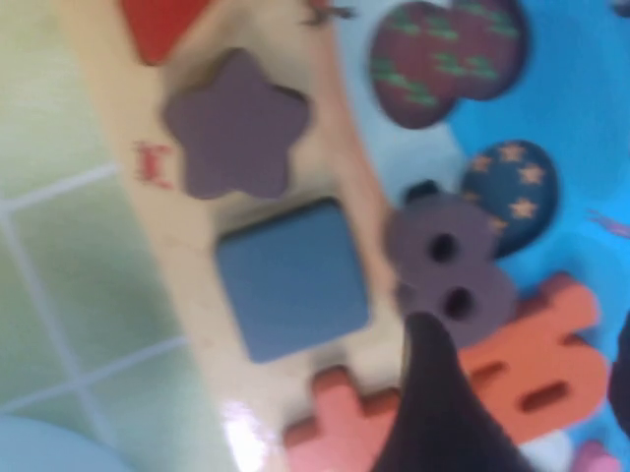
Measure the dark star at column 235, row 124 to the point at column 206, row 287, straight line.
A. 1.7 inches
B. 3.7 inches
A

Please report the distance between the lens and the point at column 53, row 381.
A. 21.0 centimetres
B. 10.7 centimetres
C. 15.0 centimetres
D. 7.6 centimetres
C

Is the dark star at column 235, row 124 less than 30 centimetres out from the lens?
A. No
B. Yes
B

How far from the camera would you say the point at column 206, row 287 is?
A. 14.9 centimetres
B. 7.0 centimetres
A

